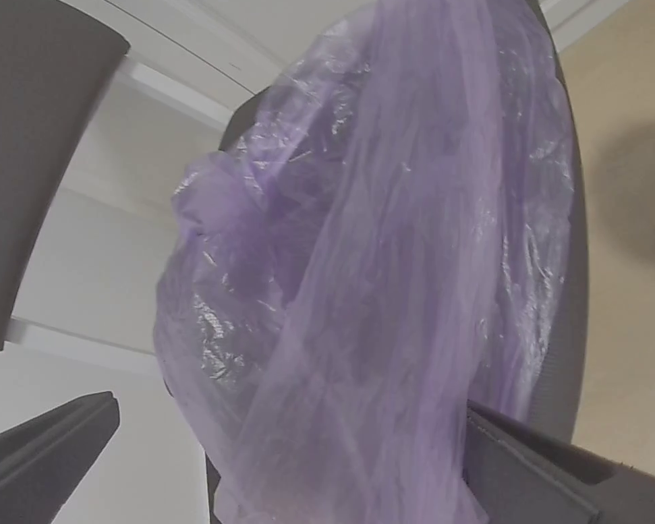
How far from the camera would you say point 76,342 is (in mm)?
307

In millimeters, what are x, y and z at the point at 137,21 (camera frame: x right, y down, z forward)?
(-250, -328, 365)

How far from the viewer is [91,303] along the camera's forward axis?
2.371ft

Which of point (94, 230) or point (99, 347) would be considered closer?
point (99, 347)

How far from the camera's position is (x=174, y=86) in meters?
0.384

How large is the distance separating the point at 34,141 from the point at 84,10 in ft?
0.757

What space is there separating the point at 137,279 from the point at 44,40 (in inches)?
27.72

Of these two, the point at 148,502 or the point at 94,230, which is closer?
the point at 148,502

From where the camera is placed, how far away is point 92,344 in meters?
0.319

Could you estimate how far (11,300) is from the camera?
10.01 inches

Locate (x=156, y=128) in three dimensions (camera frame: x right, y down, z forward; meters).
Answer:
(-0.289, -0.227, 0.522)

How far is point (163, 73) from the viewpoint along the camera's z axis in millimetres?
443

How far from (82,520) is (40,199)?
641 millimetres

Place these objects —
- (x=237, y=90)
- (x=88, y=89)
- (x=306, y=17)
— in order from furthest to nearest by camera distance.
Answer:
(x=237, y=90), (x=306, y=17), (x=88, y=89)

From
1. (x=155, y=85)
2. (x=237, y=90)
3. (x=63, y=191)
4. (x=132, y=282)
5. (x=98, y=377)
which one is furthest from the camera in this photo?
(x=132, y=282)

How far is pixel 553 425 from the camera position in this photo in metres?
0.129

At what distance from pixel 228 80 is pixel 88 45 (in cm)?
23.4

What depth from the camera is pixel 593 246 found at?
493mm

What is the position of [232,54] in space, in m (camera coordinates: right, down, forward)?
(-0.134, -0.307, 0.451)

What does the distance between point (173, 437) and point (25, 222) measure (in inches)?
26.70

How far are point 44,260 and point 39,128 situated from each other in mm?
558

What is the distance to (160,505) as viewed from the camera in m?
0.634

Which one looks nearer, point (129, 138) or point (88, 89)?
point (88, 89)
